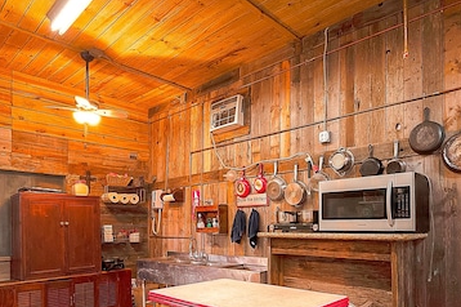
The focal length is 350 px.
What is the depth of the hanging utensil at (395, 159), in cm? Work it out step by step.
Opposite edges: (394, 140), (399, 172)
Physical size: about 30.2 cm
Apparent size = sqrt((399 - 394)^2 + (172 - 140)^2) = 32 px
Depth = focal length * physical size / apparent size = 350 * 30.2 / 32 = 330.3 cm
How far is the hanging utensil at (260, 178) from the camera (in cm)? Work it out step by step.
Opposite edges: (260, 163), (259, 193)
Physical size: about 37.5 cm
Apparent size = sqrt((260 - 259)^2 + (193 - 163)^2) = 30 px
Depth = focal length * physical size / apparent size = 350 * 37.5 / 30 = 437.5 cm
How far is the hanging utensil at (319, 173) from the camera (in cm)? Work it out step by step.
Opposite edges: (324, 155), (311, 190)
Physical size: about 39.9 cm
Apparent size = sqrt((324 - 311)^2 + (190 - 155)^2) = 37 px
Depth = focal length * physical size / apparent size = 350 * 39.9 / 37 = 377.4 cm
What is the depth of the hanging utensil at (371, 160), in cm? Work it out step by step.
Opposite edges: (370, 144), (370, 175)
Physical size: about 29.6 cm
Apparent size = 175 - 144 = 31 px
Depth = focal length * physical size / apparent size = 350 * 29.6 / 31 = 334.2 cm
